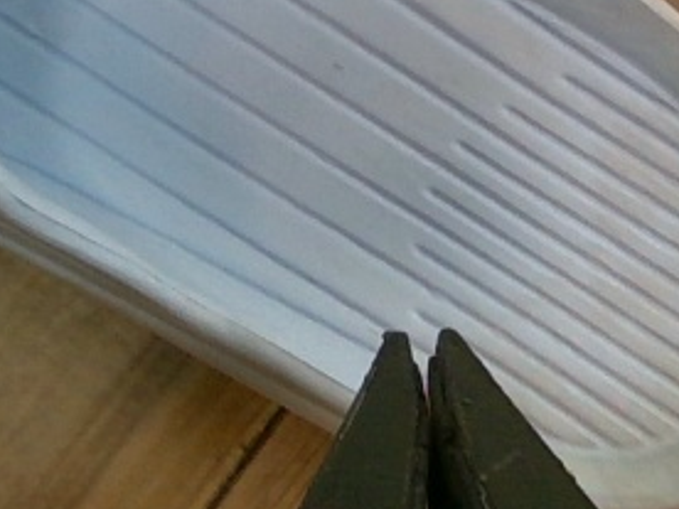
The surface at (567, 261) from the surface at (448, 161), distance? [centimeters] 2.5 cm
How much distance separates the camera from the surface at (567, 261)? [centimeters] 15.8 cm
Estimate the distance from the camera to the surface at (225, 30). [centimeters] 14.9 cm
What distance separates the surface at (448, 161) from the camera? [centimeters] 15.4 cm
